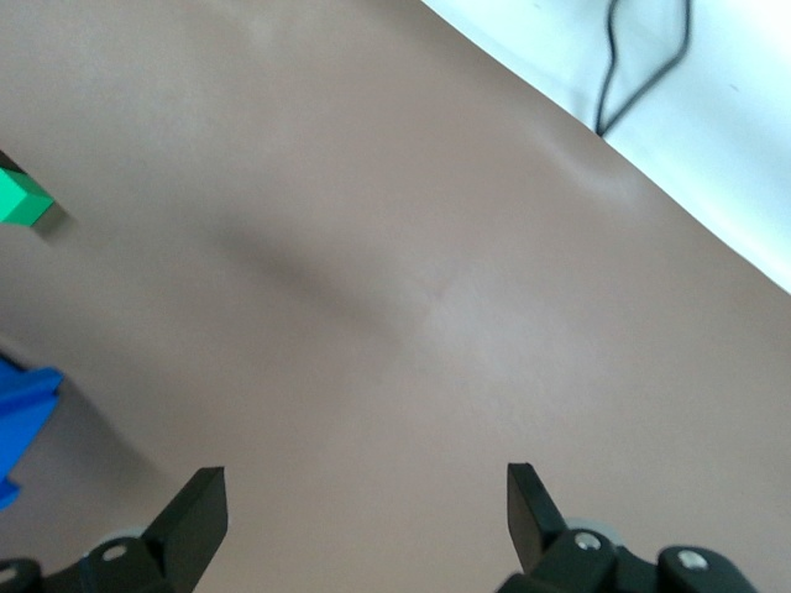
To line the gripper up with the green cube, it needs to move 32.4 cm to the left.
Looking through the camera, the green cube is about 42.5 cm away.
